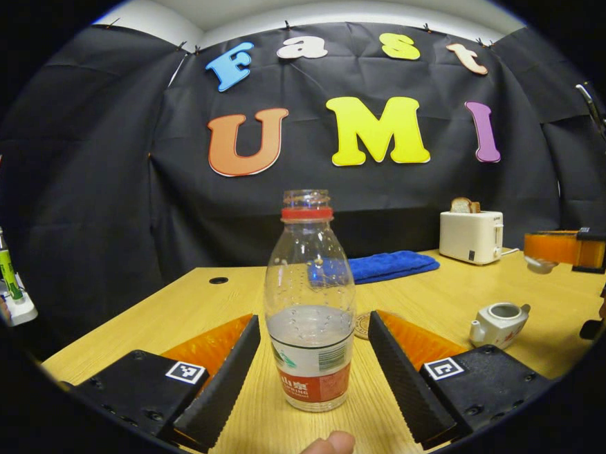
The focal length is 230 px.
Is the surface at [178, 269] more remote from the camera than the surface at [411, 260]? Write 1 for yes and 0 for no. 1
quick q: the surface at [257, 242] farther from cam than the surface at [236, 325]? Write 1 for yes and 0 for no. 1
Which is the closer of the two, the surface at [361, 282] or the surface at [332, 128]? The surface at [361, 282].
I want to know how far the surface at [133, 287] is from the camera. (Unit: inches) 20 inches.
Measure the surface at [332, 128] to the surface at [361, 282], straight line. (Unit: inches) 20 inches.
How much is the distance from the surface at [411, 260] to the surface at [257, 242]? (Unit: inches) 17 inches.
